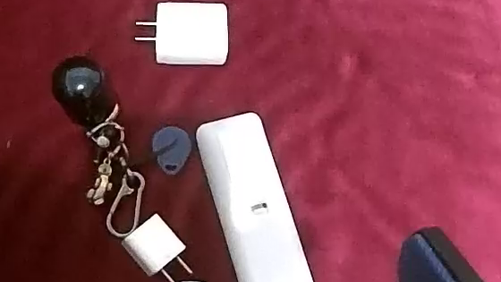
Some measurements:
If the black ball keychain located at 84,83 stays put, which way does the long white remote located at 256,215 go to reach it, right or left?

left

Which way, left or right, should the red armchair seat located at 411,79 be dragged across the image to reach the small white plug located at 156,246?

left

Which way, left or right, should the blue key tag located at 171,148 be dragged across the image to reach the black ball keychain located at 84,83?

left

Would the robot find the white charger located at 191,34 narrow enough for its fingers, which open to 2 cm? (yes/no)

no

